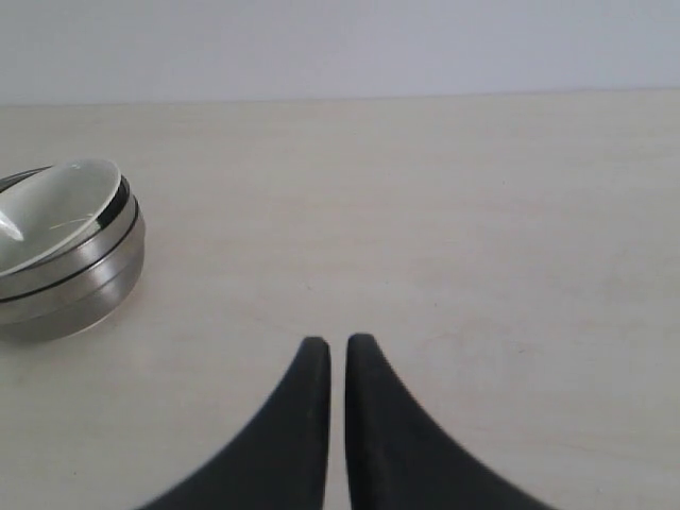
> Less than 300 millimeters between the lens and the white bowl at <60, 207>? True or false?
False
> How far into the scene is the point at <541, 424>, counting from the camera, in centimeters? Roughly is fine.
About 29 centimeters
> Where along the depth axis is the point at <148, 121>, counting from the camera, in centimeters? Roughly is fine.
About 67 centimeters
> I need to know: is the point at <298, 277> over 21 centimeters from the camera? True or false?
True
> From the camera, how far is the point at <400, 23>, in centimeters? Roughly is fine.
About 61 centimeters
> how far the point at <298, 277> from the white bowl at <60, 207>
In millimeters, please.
About 192 millimeters
